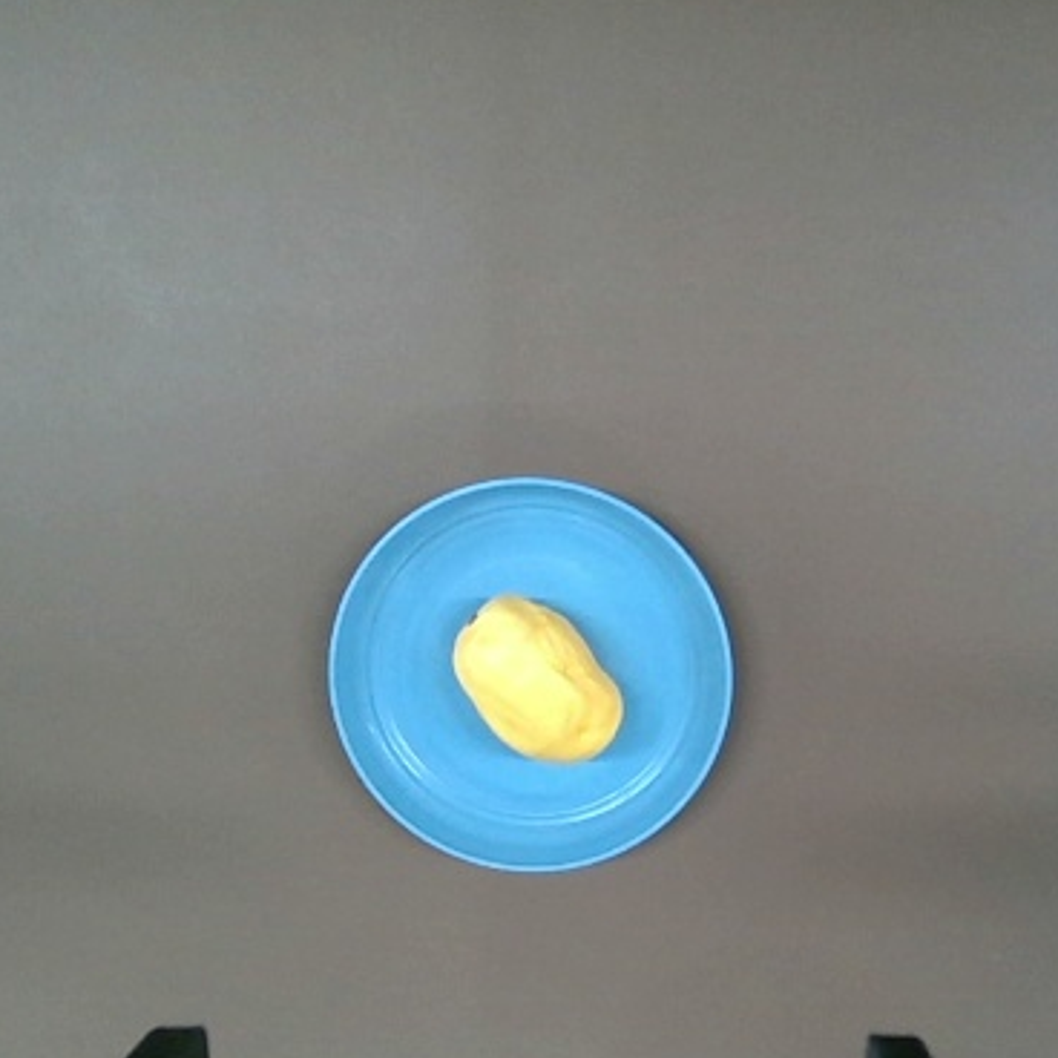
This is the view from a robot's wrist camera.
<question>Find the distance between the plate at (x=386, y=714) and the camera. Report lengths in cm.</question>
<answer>56.8 cm</answer>
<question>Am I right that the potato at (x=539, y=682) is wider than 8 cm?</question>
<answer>No</answer>
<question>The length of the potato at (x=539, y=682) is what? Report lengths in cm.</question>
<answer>8.8 cm</answer>
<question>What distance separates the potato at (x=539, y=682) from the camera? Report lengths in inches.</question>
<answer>20.3 in</answer>
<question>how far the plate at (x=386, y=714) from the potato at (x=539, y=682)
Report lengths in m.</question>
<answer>0.099 m</answer>
